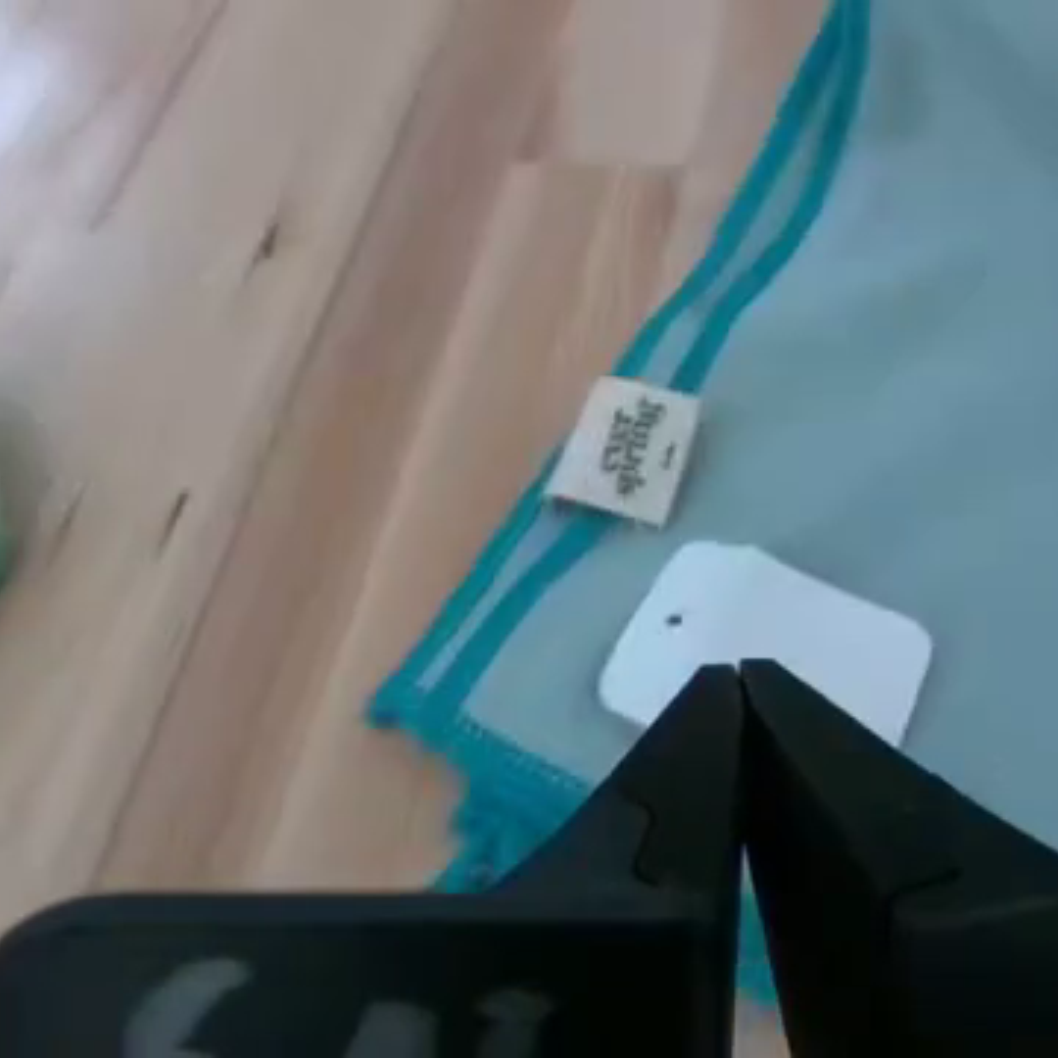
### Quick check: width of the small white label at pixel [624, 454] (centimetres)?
That'd be about 2.3 centimetres.

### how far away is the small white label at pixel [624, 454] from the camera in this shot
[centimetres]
Close to 18.7 centimetres.

